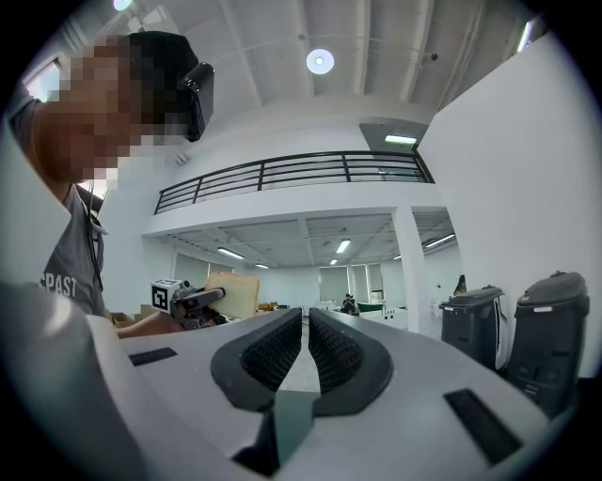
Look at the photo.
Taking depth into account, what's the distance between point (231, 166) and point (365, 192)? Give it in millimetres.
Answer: 2618 mm
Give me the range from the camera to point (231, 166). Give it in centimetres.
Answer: 259.9 cm
